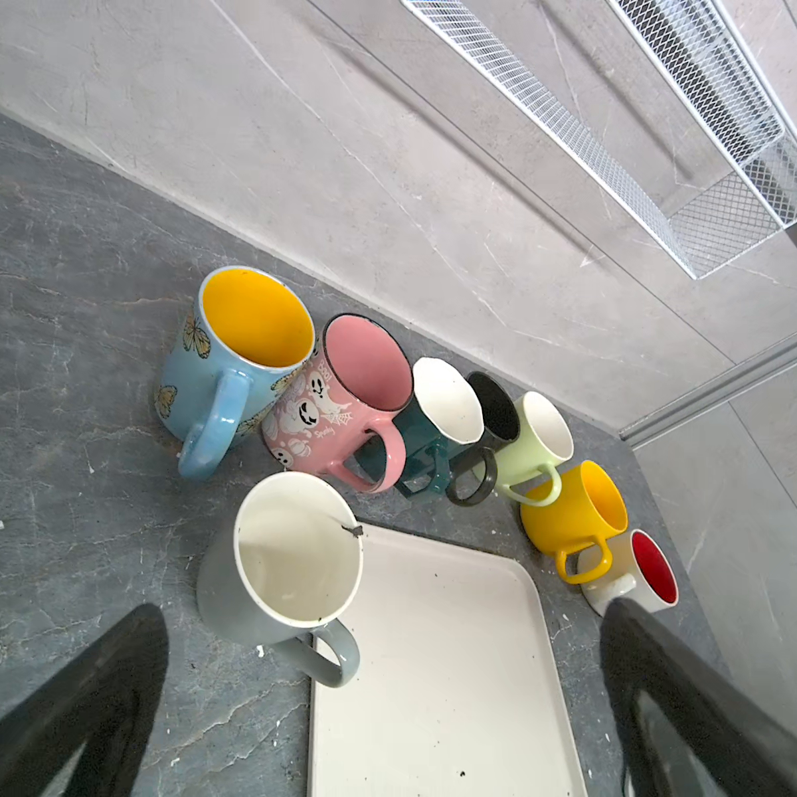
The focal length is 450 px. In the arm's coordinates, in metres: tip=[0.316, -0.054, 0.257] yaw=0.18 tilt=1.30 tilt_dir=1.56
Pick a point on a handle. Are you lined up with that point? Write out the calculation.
Handle: at (211, 436)
Going straight down, the gripper lands at: (125, 770)
Gap right in the picture ≈ -0.023 m (measured in the arm's xy plane; from this camera angle, the point appears right of the landing spot)
Gap up in the picture ≈ 0.136 m
Picture right, in the arm's axes = (cos(yaw), sin(yaw)) = (cos(0.18), sin(0.18)) = (0.984, 0.179)
Picture up, in the arm's axes = (-sin(yaw), cos(yaw)) = (-0.179, 0.984)
Move = gap right × picture right + gap up × picture up = -0.023 × (0.984, 0.179) + 0.136 × (-0.179, 0.984) = (-0.047, 0.130) m
Goal = tip + move = (0.316, -0.054) + (-0.047, 0.130) = (0.269, 0.076) m
Length of the move = √((-0.047)² + 0.130²) = 0.138 m
Lined up (within 0.02 m)? 0.138 ≥ 0.02, so no
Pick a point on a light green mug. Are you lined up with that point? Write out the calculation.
Light green mug: at (539, 452)
Going straight down, the gripper lands at: (125, 770)
Gap right in the picture ≈ 0.307 m
Gap up in the picture ≈ 0.255 m
Picture right, in the arm's axes = (cos(yaw), sin(yaw)) = (cos(0.18), sin(0.18)) = (0.984, 0.179)
Picture up, in the arm's axes = (-sin(yaw), cos(yaw)) = (-0.179, 0.984)
Move = gap right × picture right + gap up × picture up = 0.307 × (0.984, 0.179) + 0.255 × (-0.179, 0.984) = (0.256, 0.306) m
Goal = tip + move = (0.316, -0.054) + (0.256, 0.306) = (0.572, 0.252) m
Length of the move = √(0.256² + 0.306²) = 0.399 m
Lined up (within 0.02 m)? 0.399 ≥ 0.02, so no
